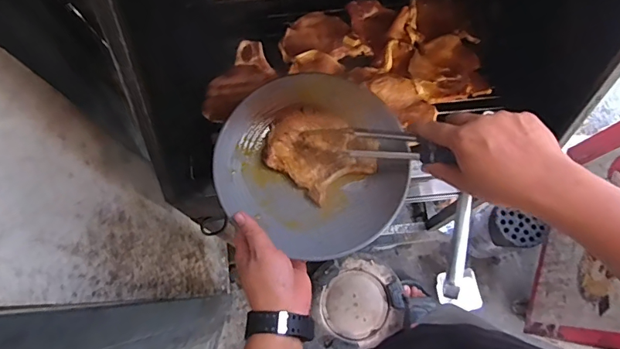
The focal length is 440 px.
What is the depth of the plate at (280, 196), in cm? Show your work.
Opposite edges: (212, 167), (411, 167)
Real span ~ 25.7 cm
Span in the image = 411 - 212 = 199 px
Depth = focal length * real span / span in the image = 440 * 25.7 / 199 = 56.8 cm
